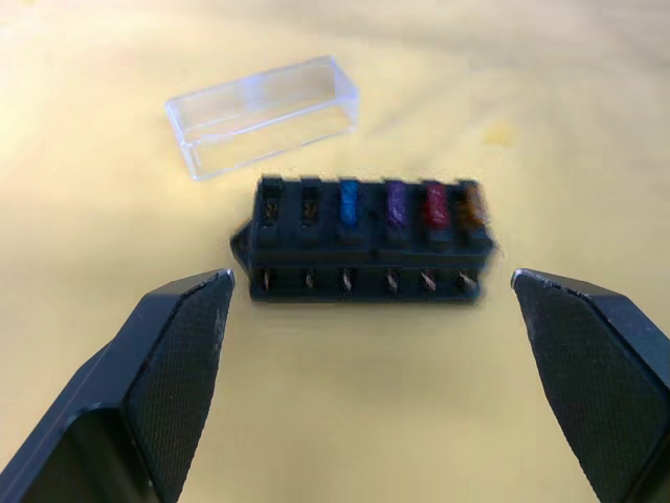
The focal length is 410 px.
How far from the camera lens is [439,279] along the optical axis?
0.534 ft

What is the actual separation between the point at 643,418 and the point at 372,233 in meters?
0.11

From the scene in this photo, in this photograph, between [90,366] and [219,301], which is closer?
[90,366]

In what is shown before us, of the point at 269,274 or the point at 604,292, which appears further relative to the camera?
the point at 269,274

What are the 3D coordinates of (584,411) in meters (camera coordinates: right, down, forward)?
(0.046, 0.030, 0.074)

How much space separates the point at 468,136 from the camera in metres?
0.23

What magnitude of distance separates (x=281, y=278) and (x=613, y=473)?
0.396 ft

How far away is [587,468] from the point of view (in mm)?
72

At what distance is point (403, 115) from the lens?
0.797 feet

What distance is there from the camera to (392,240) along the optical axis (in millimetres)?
155

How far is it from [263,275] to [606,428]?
122mm

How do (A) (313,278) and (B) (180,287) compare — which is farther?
(A) (313,278)

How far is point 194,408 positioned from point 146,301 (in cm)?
2.2

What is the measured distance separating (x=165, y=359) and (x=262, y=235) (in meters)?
0.09

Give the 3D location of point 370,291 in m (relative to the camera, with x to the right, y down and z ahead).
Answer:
(0.014, 0.017, 0.163)

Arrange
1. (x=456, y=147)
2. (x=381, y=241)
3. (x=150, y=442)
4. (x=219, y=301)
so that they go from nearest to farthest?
(x=150, y=442) < (x=219, y=301) < (x=381, y=241) < (x=456, y=147)

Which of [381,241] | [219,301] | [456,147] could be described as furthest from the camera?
[456,147]

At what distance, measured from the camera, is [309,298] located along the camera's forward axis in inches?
6.42

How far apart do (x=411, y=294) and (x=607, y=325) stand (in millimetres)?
95

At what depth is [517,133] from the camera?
236 millimetres

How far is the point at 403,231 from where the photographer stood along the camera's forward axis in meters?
0.16

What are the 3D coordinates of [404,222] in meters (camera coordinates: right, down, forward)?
(0.027, -0.010, 0.159)

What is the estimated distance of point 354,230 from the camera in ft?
0.51
